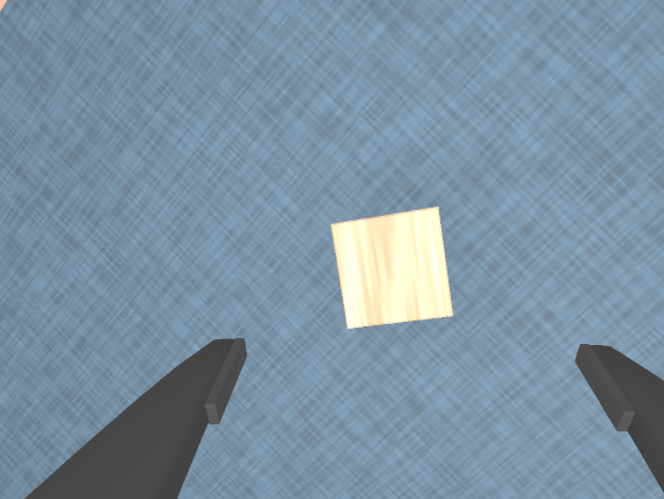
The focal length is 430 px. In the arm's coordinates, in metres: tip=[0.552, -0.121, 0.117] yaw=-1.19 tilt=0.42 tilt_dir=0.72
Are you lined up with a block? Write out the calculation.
Block: pixel (393, 268)
Spot straight below the gripper: (417, 320)
Gap right in the image: about -0.009 m
Gap up in the image: about 0.018 m
Image right, in the arm's axes = (cos(yaw), sin(yaw)) = (cos(-1.19), sin(-1.19)) = (0.372, -0.928)
Image up, in the arm's axes = (-sin(yaw), cos(yaw)) = (0.928, 0.372)
Move = gap right * image right + gap up * image up = -0.009 * (0.372, -0.928) + 0.018 * (0.928, 0.372) = (0.013, 0.015) m
Target = tip + move = (0.552, -0.121) + (0.013, 0.015) = (0.565, -0.106) m
Length of the move = sqrt(0.013^2 + 0.015^2) = 0.01985 m
Lined up (within 0.02 m)? 0.01985 < 0.02, so yes
